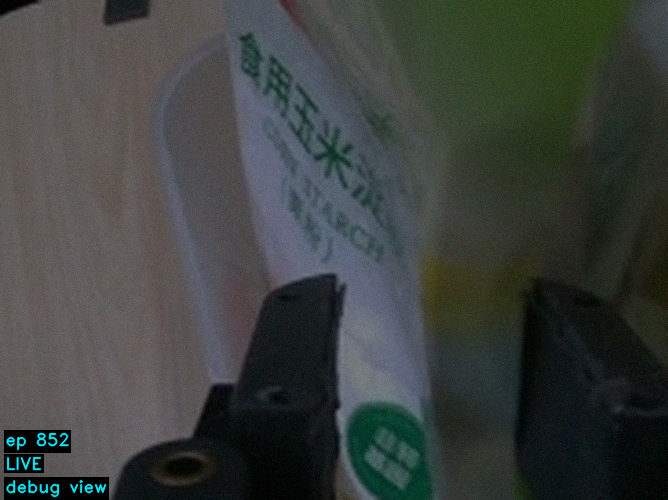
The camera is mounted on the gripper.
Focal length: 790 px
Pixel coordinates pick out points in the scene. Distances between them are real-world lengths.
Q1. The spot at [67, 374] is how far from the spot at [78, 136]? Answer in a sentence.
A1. The direct distance between the spot at [78, 136] and the spot at [67, 374] works out to 11.2 centimeters.

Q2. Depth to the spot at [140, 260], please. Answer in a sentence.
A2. Along the camera's viewing axis, the spot at [140, 260] is 29.9 centimeters out.

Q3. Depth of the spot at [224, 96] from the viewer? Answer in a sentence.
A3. The spot at [224, 96] is at a depth of 22.1 centimeters.

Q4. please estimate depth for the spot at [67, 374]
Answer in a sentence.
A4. The spot at [67, 374] has a depth from the camera of 27.9 centimeters.

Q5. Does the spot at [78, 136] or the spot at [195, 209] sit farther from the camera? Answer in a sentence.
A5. Measured from the camera, the farther of the spot at [78, 136] and the spot at [195, 209] is the spot at [78, 136].

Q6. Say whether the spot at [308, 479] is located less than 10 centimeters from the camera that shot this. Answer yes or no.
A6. yes

